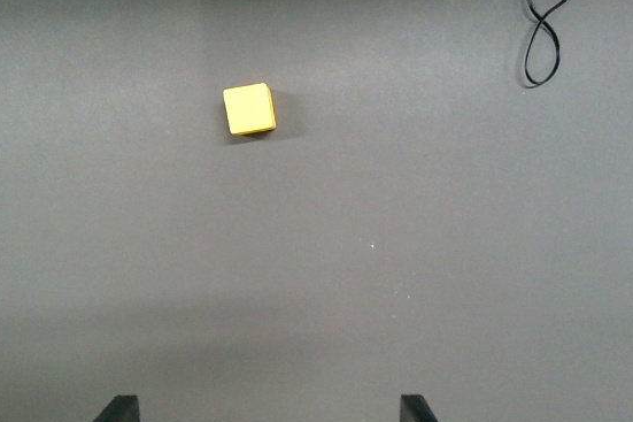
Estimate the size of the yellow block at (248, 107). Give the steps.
Real span ~ 5.5 cm
Endpoints: (245, 85), (253, 134)
Span in pixels = sqrt((253 - 245)**2 + (134 - 85)**2) = 50 px
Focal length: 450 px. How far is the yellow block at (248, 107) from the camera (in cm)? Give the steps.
Depth = focal length * real span / span in pixels = 450 * 5.5 / 50 = 49.5 cm
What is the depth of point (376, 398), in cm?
62.9
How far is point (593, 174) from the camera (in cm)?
55.0
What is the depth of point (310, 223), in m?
0.581
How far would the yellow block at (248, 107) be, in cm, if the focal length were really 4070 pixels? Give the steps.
Depth = focal length * real span / span in pixels = 4070 * 5.5 / 50 = 447.7 cm
